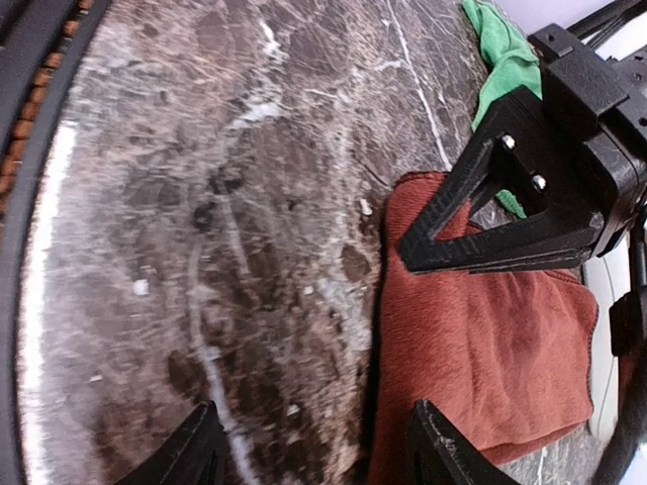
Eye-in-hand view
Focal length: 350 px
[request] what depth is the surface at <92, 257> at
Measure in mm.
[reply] 98 millimetres, roughly.
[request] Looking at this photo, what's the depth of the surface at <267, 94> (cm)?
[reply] That's 14.9 centimetres.
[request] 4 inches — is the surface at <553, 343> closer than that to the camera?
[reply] No
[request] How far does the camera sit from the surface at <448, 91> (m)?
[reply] It's roughly 0.238 metres from the lens.
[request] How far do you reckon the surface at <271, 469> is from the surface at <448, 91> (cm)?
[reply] They're about 26.8 centimetres apart.
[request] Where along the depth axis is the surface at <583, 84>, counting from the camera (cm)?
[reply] Roughly 7.7 centimetres from the viewpoint.
